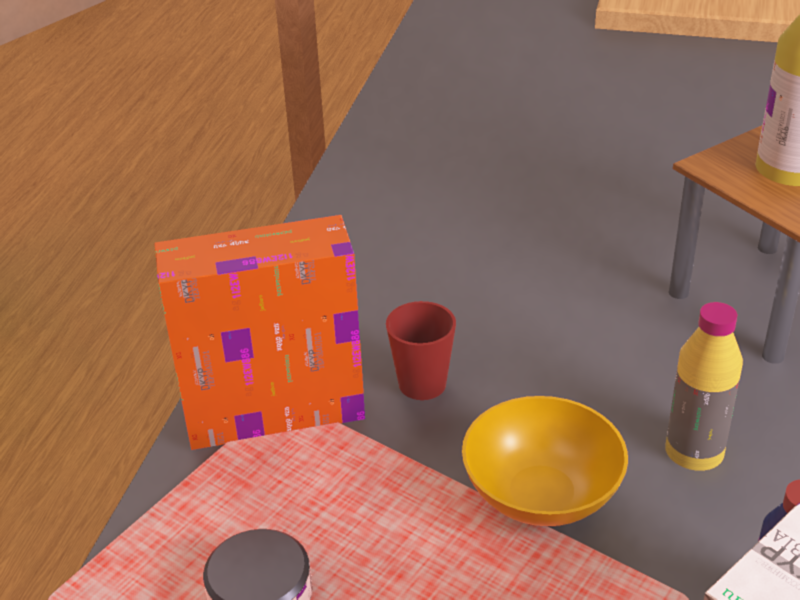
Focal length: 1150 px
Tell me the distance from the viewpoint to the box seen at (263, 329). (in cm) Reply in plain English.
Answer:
Measured from the camera, the box seen at (263, 329) is 101.0 cm away.
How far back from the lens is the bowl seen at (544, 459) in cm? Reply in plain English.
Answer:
Looking through the camera, the bowl seen at (544, 459) is about 104.2 cm away.
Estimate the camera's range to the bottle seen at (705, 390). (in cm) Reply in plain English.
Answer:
The range from the camera to the bottle seen at (705, 390) is 97.9 cm.
